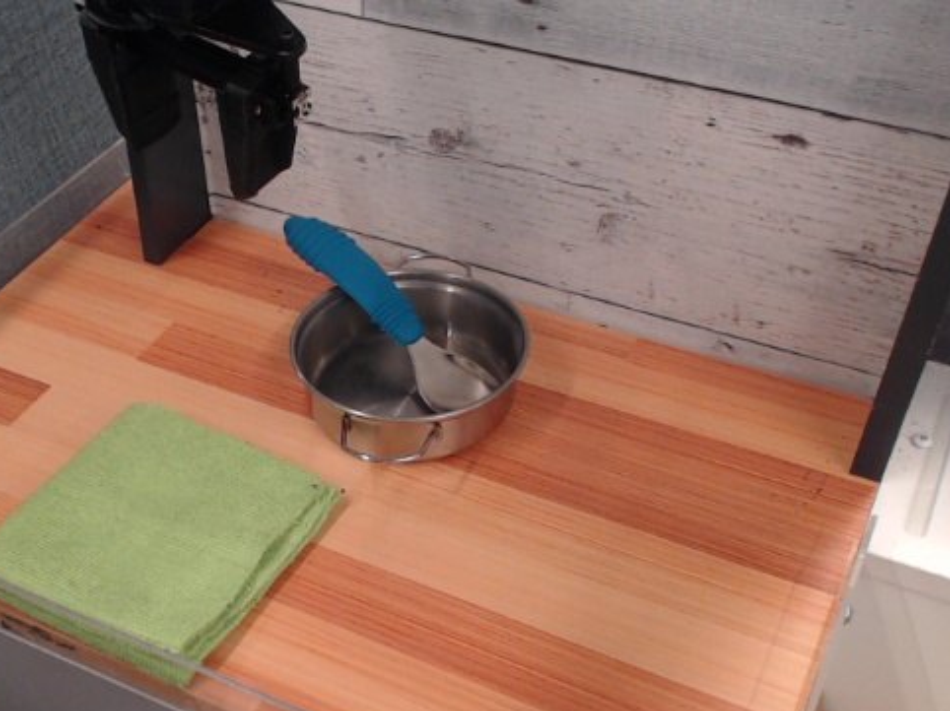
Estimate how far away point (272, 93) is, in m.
0.404
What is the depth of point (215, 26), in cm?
39.6
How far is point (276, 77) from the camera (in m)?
0.407
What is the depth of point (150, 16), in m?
0.401
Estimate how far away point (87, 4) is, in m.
0.435
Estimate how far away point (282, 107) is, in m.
0.406
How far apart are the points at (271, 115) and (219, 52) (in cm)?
3.0
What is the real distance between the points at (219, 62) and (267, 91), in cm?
2.4
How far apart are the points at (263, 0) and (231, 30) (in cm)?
1.9
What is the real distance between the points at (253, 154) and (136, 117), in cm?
6.4
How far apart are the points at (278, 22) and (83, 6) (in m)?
0.089
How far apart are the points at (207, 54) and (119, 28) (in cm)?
3.8
